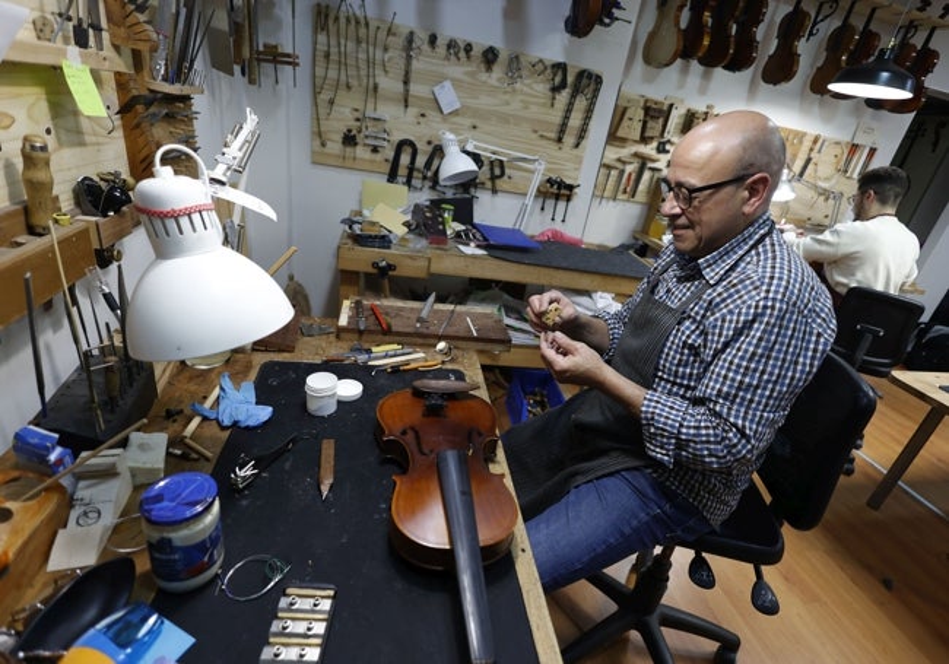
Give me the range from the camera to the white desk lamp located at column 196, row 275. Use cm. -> Approx. 54.8 cm.
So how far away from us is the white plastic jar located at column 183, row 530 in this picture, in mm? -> Approx. 617 mm.
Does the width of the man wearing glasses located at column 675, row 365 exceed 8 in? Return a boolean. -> True
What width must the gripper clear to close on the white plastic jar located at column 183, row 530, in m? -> Approx. 0.089 m.
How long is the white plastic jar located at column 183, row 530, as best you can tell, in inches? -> Approx. 5.3 in.
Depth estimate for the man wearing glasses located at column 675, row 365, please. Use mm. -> Approx. 988 mm.
